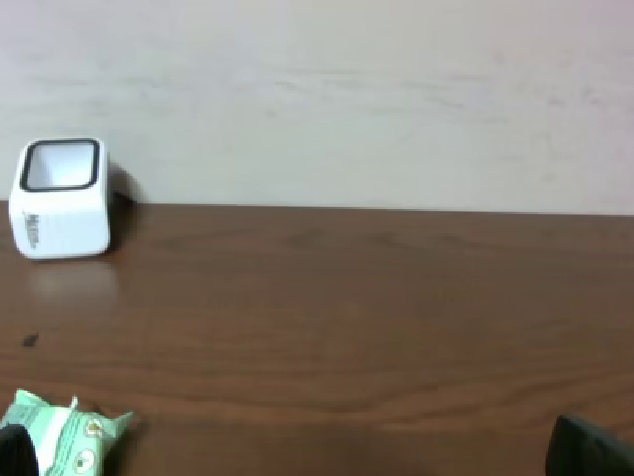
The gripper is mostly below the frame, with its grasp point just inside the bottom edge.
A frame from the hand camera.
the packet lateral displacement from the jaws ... 4.3 in to the left
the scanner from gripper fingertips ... 16.7 in
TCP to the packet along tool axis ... 4.5 in
